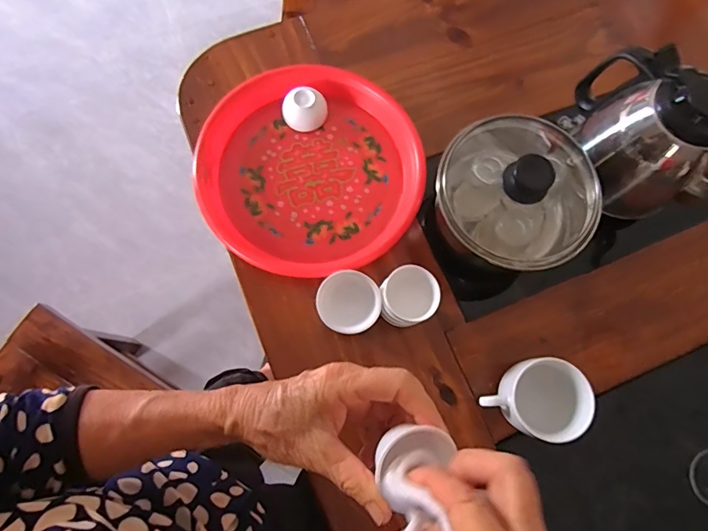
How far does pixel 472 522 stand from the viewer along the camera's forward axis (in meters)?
0.21

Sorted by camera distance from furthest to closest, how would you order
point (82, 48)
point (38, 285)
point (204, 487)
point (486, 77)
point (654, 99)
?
point (82, 48) → point (38, 285) → point (486, 77) → point (654, 99) → point (204, 487)

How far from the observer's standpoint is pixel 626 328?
507 millimetres

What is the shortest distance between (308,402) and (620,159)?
1.401 feet

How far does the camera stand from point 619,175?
490 millimetres

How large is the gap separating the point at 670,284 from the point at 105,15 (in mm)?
1684

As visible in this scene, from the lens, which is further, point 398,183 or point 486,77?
point 486,77

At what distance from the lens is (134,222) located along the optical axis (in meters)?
1.27

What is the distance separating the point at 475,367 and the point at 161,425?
33.1cm

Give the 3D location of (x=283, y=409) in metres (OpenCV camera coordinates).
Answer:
(-0.044, 0.088, 0.273)

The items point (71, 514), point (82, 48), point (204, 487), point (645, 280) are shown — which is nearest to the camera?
point (71, 514)

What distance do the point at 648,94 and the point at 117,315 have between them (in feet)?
3.98

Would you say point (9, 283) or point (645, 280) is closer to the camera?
point (645, 280)

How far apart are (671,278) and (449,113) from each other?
33.0cm

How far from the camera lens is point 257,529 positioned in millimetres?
350

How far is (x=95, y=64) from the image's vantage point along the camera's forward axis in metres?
1.42

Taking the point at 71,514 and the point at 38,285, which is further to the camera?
the point at 38,285

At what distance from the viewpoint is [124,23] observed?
1445 millimetres

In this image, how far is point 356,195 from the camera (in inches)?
20.79

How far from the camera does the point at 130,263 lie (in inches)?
47.96

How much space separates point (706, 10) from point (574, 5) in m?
0.18

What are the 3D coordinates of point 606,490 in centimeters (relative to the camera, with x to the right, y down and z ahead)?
(25.7, 22.9, 45.7)

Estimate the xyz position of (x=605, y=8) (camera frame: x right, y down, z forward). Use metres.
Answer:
(0.345, -0.354, 0.617)
